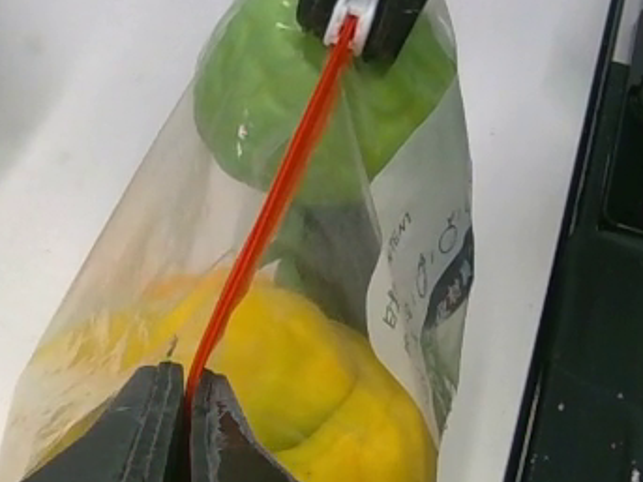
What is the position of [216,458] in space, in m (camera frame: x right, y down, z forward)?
(-0.013, 0.027, 0.098)

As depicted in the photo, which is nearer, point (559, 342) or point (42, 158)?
point (559, 342)

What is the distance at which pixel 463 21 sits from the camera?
0.579m

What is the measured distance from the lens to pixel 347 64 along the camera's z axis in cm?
19.6

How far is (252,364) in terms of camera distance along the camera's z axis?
6.96 inches

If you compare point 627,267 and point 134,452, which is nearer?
point 134,452

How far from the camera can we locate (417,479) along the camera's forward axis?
0.633 ft

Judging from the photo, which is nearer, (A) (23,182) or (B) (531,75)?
(A) (23,182)

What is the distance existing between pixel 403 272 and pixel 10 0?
0.444 metres

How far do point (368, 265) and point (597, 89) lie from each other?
0.392m

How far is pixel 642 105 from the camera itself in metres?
0.511

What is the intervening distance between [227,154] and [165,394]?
0.297 ft

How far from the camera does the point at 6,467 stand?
13.63 inches

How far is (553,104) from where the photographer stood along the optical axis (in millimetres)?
537

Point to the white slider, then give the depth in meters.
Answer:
(358,15), 0.193 meters

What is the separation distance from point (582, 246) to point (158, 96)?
264mm

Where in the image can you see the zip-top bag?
[430,239]

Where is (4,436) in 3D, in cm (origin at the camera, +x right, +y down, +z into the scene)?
(-15.0, 9.2, 36.4)

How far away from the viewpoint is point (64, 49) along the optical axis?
527 mm
